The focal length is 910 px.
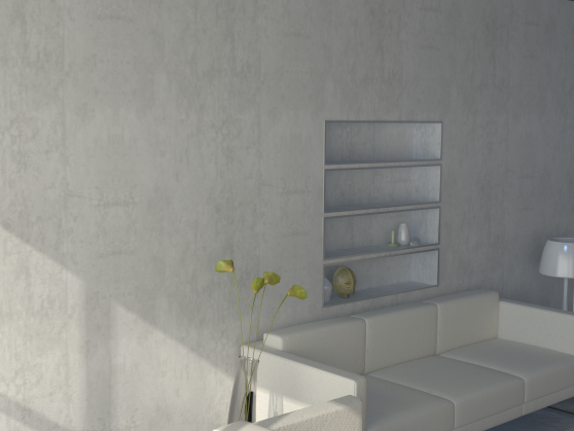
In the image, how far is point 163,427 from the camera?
4.26 m

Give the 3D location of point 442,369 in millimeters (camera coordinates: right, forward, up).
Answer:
(817, 4749, -811)

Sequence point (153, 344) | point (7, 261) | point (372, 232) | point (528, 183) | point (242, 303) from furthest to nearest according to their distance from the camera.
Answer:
point (528, 183), point (372, 232), point (242, 303), point (153, 344), point (7, 261)

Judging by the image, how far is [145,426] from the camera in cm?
420

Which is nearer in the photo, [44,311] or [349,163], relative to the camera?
[44,311]

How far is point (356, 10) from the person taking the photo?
4.78m

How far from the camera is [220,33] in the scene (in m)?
4.25

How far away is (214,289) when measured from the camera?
4.37 meters

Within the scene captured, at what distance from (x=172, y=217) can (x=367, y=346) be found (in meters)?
1.28

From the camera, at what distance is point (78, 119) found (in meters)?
3.85

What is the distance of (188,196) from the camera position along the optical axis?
13.9 ft

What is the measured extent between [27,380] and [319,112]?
6.24 feet

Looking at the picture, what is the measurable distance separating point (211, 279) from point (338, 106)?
1148 mm

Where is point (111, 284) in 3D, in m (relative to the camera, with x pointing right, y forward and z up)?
(-0.75, 4.02, -0.29)

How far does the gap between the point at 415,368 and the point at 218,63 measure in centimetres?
188

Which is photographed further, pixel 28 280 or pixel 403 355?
pixel 403 355

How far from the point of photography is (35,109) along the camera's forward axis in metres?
3.73

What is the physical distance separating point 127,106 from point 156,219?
519 mm

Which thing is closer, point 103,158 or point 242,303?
point 103,158

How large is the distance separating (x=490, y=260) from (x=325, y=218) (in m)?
1.47

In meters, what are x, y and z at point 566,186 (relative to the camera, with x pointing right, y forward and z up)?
(1.95, 6.21, 0.20)

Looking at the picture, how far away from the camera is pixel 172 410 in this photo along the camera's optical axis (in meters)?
4.29

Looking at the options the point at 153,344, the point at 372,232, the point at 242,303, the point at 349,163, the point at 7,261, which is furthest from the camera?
the point at 372,232
